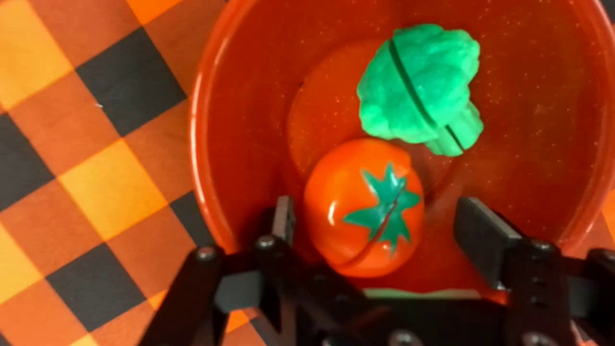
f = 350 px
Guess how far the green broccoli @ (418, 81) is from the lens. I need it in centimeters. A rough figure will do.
13 cm
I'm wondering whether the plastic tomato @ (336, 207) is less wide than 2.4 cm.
no
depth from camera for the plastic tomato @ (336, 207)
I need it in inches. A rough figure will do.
6 in
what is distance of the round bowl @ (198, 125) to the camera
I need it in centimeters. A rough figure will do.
14 cm
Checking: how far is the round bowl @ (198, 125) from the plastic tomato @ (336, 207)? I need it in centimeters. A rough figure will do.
7 cm
